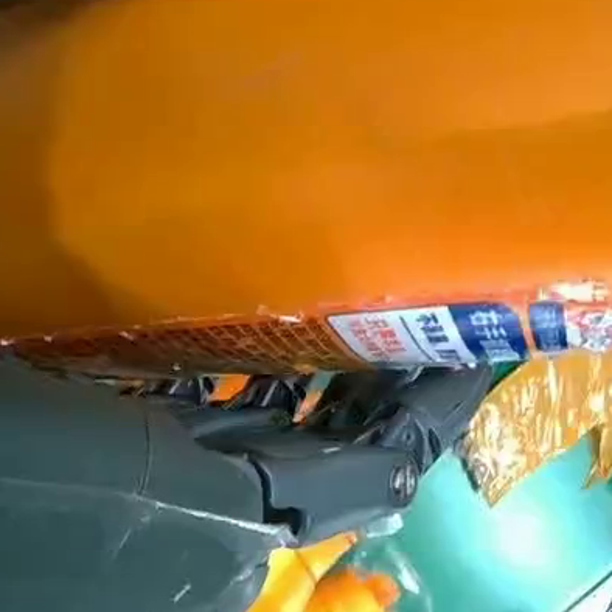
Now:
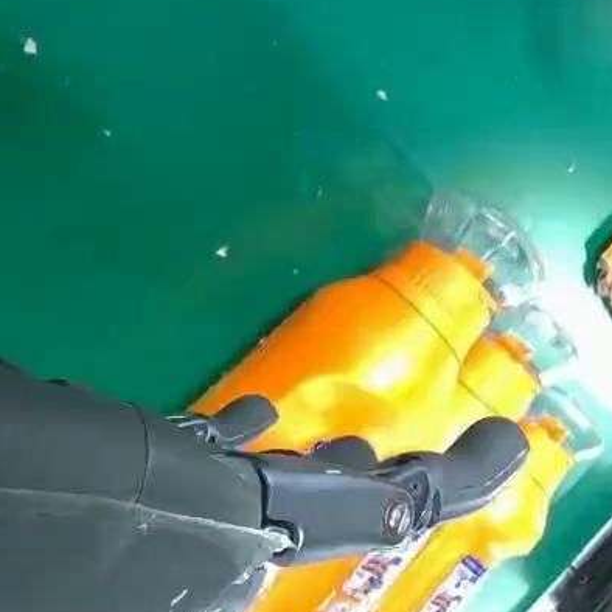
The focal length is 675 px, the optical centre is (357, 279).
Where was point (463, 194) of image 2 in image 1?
hidden
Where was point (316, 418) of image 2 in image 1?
hidden
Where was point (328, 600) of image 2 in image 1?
out of view
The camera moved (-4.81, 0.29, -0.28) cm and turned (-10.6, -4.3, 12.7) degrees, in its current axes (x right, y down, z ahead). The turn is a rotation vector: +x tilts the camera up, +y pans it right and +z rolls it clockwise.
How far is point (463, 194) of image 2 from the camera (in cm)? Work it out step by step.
In image 1: hidden, so can't triangulate
Depth by eye ≈ 31.9 cm
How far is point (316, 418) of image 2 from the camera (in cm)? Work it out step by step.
In image 1: hidden, so can't triangulate
Depth by eye ≈ 25.5 cm
